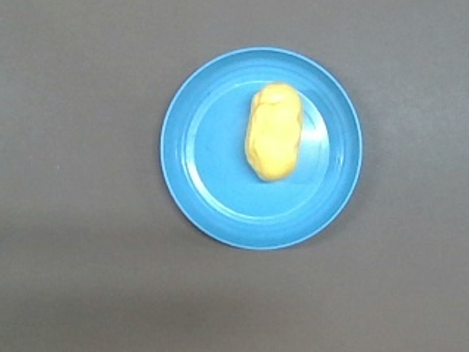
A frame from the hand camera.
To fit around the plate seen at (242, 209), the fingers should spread 7.8in.
